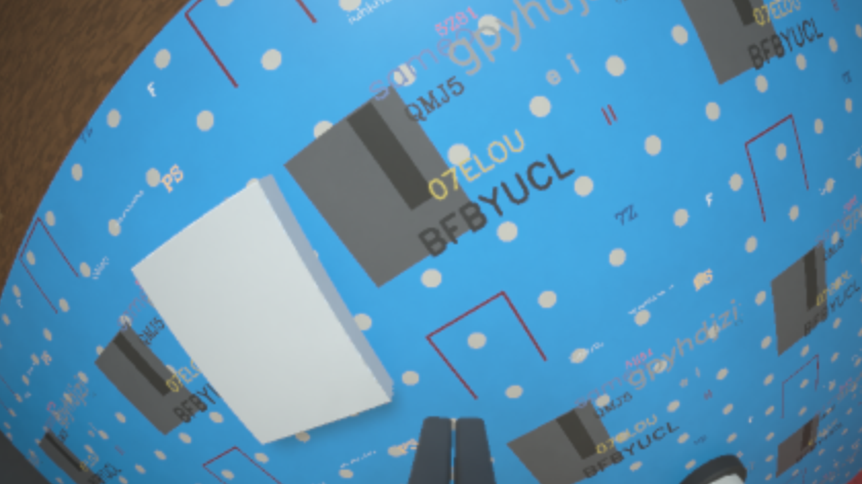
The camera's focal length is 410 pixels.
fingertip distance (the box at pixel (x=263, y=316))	14.7 centimeters
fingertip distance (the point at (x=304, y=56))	18.7 centimeters
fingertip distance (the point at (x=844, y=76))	37.0 centimeters
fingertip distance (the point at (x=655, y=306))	19.6 centimeters
